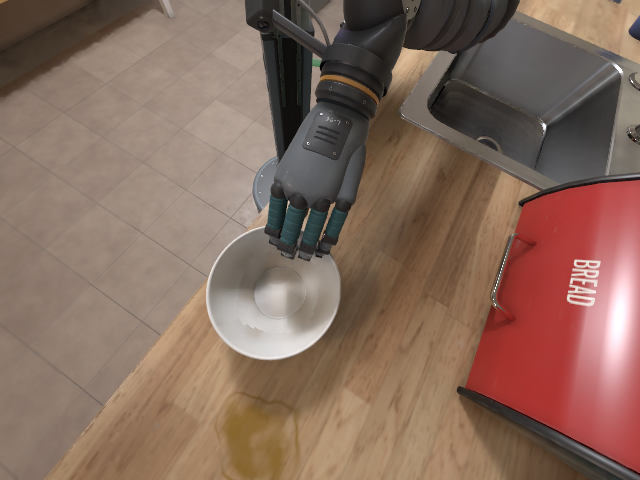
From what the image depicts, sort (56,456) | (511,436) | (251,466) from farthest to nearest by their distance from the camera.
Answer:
(56,456), (511,436), (251,466)

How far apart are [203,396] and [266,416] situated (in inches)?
3.12

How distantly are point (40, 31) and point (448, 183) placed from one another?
297.3 cm

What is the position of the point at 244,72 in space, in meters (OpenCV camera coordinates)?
(-0.564, -1.252, 1.711)

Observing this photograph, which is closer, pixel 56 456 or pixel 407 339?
pixel 407 339

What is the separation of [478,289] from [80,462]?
1.751ft

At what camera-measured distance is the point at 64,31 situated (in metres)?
1.698

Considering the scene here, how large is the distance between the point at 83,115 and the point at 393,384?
2.222 meters

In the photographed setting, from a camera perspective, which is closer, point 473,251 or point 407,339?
point 407,339

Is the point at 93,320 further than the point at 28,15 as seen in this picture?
No

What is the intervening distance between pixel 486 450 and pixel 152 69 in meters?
2.459

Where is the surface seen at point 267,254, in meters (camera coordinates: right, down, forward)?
(-0.072, 0.020, 0.313)

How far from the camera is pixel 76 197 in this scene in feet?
4.210

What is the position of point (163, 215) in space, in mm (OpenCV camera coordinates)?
(-883, -138, 1291)

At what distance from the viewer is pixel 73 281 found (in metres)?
1.139

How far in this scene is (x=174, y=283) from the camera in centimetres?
117.5

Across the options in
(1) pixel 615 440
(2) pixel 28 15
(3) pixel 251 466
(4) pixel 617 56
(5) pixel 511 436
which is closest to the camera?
(1) pixel 615 440

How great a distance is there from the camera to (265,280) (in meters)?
0.318

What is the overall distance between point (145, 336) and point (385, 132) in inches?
52.37

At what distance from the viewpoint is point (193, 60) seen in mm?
1708

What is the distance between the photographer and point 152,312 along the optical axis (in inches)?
44.19

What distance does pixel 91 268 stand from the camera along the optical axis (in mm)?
1166

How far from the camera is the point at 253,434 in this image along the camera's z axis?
266 mm
